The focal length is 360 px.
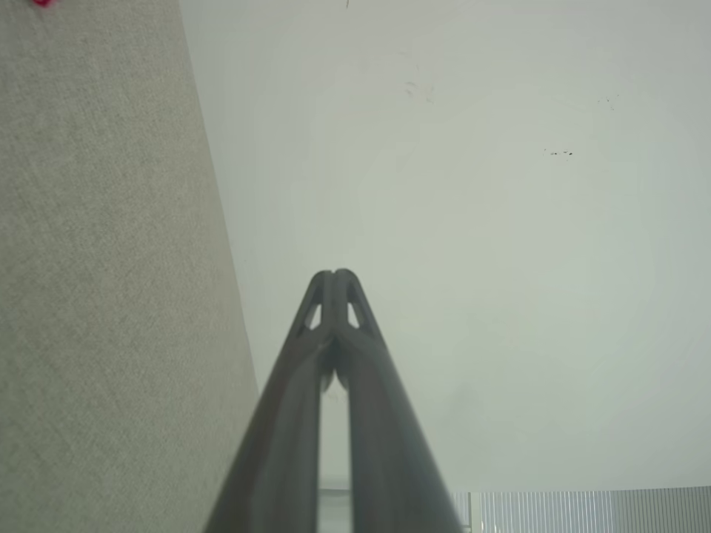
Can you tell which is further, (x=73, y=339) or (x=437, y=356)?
(x=437, y=356)

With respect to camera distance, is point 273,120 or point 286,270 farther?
point 286,270

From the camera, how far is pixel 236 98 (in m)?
0.522

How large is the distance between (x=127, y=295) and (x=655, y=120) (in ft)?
2.393

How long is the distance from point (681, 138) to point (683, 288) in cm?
34.2

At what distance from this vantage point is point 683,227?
659 millimetres

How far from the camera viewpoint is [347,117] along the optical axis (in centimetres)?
54.3

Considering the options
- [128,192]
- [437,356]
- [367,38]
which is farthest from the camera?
[437,356]

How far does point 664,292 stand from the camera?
2.452ft

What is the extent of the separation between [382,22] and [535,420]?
0.921m

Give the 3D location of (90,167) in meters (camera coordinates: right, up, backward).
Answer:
(-0.142, 0.053, -0.188)

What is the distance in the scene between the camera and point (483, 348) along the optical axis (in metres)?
0.834

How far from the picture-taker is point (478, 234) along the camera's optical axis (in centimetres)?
66.6

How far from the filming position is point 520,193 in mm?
621

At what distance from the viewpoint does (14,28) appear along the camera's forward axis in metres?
0.138

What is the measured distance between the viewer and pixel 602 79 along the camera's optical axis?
51.7cm

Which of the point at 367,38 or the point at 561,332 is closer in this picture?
the point at 367,38

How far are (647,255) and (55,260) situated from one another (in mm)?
878

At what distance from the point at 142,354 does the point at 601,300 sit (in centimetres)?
82.9

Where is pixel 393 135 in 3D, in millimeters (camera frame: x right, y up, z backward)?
(59, 205, -559)

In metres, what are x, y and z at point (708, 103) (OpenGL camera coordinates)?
(0.539, 0.249, -0.532)

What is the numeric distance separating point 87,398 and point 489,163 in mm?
588

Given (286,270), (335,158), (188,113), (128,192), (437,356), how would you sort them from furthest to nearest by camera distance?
(437,356)
(286,270)
(335,158)
(188,113)
(128,192)
